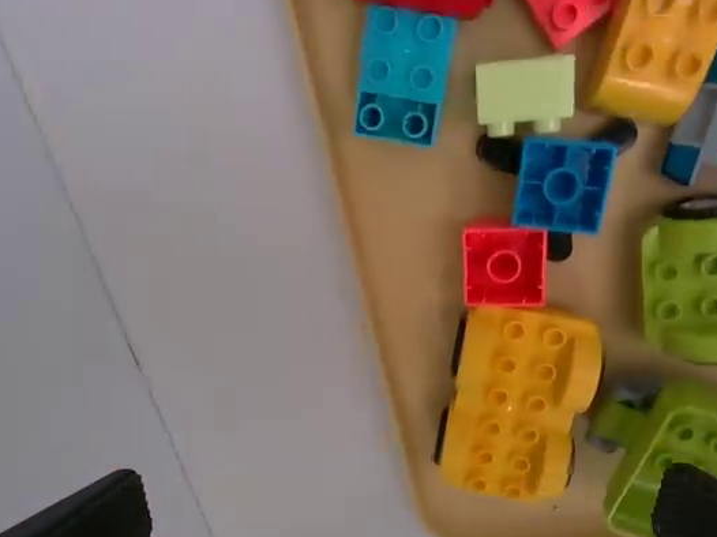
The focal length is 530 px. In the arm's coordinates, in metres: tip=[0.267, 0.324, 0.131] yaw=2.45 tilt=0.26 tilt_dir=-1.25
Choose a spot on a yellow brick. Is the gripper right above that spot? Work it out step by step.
Yellow brick: pixel (667, 41)
Where the gripper would land: (474, 287)
Gap right in the picture: about 0.061 m
Gap up in the picture: about 0.089 m
Picture right, in the arm's axes = (cos(yaw), sin(yaw)) = (cos(2.45), sin(2.45)) = (-0.770, 0.638)
Picture up, in the arm's axes = (-sin(yaw), cos(yaw)) = (-0.638, -0.770)
Move = gap right * picture right + gap up * picture up = 0.061 * (-0.770, 0.638) + 0.089 * (-0.638, -0.770) = (-0.104, -0.030) m
New position = tip + move = (0.267, 0.324) + (-0.104, -0.030) = (0.163, 0.294) m
Length of the move = sqrt((-0.104)^2 + (-0.030)^2) = 0.108 m
Lined up (within 0.02 m)? 0.108 >= 0.02, so no
